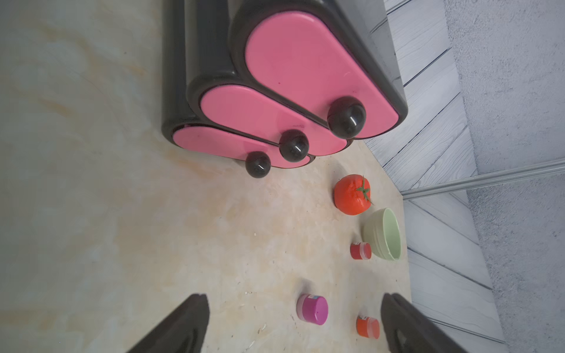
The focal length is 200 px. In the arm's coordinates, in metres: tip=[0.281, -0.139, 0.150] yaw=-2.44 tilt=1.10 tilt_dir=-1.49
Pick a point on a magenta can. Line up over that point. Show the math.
Magenta can: pixel (310, 304)
Spot straight below the gripper: (175, 278)
Error right in the image ≈ 0.171 m
Error up in the image ≈ -0.039 m
Image right, in the arm's axes = (cos(yaw), sin(yaw)) = (cos(-2.44), sin(-2.44)) = (-0.764, -0.645)
Image up, in the arm's axes = (-sin(yaw), cos(yaw)) = (0.645, -0.764)
Move = error right * image right + error up * image up = 0.171 * (-0.764, -0.645) + (-0.039) * (0.645, -0.764) = (-0.156, -0.080) m
Goal = tip + move = (0.281, -0.139) + (-0.156, -0.080) = (0.125, -0.219) m
Length of the move = sqrt((-0.156)^2 + (-0.080)^2) = 0.175 m
Lined up before the move (within 0.02 m)? 0.175 >= 0.02, so no
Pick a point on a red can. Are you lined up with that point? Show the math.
Red can: pixel (360, 249)
Spot straight below the gripper: (175, 278)
Error right in the image ≈ 0.341 m
Error up in the image ≈ 0.035 m
Image right, in the arm's axes = (cos(yaw), sin(yaw)) = (cos(-2.44), sin(-2.44)) = (-0.764, -0.645)
Image up, in the arm's axes = (-sin(yaw), cos(yaw)) = (0.645, -0.764)
Move = error right * image right + error up * image up = 0.341 * (-0.764, -0.645) + 0.035 * (0.645, -0.764) = (-0.238, -0.247) m
Goal = tip + move = (0.281, -0.139) + (-0.238, -0.247) = (0.043, -0.386) m
Length of the move = sqrt((-0.238)^2 + (-0.247)^2) = 0.343 m
Lined up (within 0.02 m)? 0.343 >= 0.02, so no
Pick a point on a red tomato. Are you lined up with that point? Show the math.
Red tomato: pixel (352, 190)
Spot straight below the gripper: (175, 278)
Error right in the image ≈ 0.266 m
Error up in the image ≈ 0.131 m
Image right, in the arm's axes = (cos(yaw), sin(yaw)) = (cos(-2.44), sin(-2.44)) = (-0.764, -0.645)
Image up, in the arm's axes = (-sin(yaw), cos(yaw)) = (0.645, -0.764)
Move = error right * image right + error up * image up = 0.266 * (-0.764, -0.645) + 0.131 * (0.645, -0.764) = (-0.119, -0.272) m
Goal = tip + move = (0.281, -0.139) + (-0.119, -0.272) = (0.162, -0.411) m
Length of the move = sqrt((-0.119)^2 + (-0.272)^2) = 0.297 m
Lined up (within 0.02 m)? 0.297 >= 0.02, so no
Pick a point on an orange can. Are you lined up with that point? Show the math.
Orange can: pixel (367, 324)
Spot straight below the gripper: (175, 278)
Error right in the image ≈ 0.340 m
Error up in the image ≈ -0.091 m
Image right, in the arm's axes = (cos(yaw), sin(yaw)) = (cos(-2.44), sin(-2.44)) = (-0.764, -0.645)
Image up, in the arm's axes = (-sin(yaw), cos(yaw)) = (0.645, -0.764)
Move = error right * image right + error up * image up = 0.340 * (-0.764, -0.645) + (-0.091) * (0.645, -0.764) = (-0.318, -0.150) m
Goal = tip + move = (0.281, -0.139) + (-0.318, -0.150) = (-0.037, -0.289) m
Length of the move = sqrt((-0.318)^2 + (-0.150)^2) = 0.352 m
Lined up (within 0.02 m)? 0.352 >= 0.02, so no
